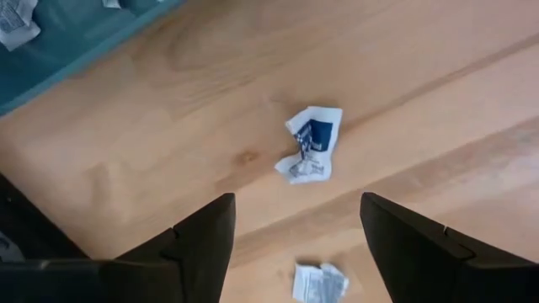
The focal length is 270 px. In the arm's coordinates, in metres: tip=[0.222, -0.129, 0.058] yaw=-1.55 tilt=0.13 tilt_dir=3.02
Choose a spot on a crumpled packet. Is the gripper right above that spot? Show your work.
Crumpled packet: at (310, 155)
Where the gripper would land: (290, 138)
Offset right in the picture ~ 0.013 m
Offset up in the picture ~ -0.009 m
Picture right, in the arm's axes = (cos(yaw), sin(yaw)) = (cos(-1.55), sin(-1.55)) = (0.021, -1.000)
Picture up, in the arm's axes = (-sin(yaw), cos(yaw)) = (1.000, 0.021)
Move = offset right * picture right + offset up * picture up = 0.013 * (0.021, -1.000) + (-0.009) * (1.000, 0.021) = (-0.009, -0.013) m
Target = tip + move = (0.222, -0.129) + (-0.009, -0.013) = (0.213, -0.142) m
Length of the move = sqrt((-0.009)**2 + (-0.013)**2) = 0.016 m
Lined up (within 0.02 m)? 0.016 < 0.02, so yes
